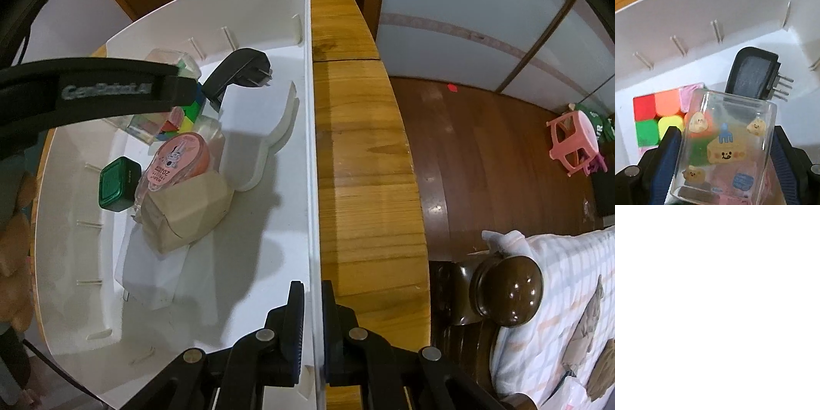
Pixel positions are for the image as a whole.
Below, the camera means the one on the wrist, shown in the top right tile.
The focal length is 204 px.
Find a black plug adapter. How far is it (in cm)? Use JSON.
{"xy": [752, 76], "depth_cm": 16.0}
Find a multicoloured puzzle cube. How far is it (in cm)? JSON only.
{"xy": [656, 119], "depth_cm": 12.9}
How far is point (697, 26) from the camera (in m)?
0.16
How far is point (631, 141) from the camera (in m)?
0.18
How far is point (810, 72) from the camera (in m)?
0.18
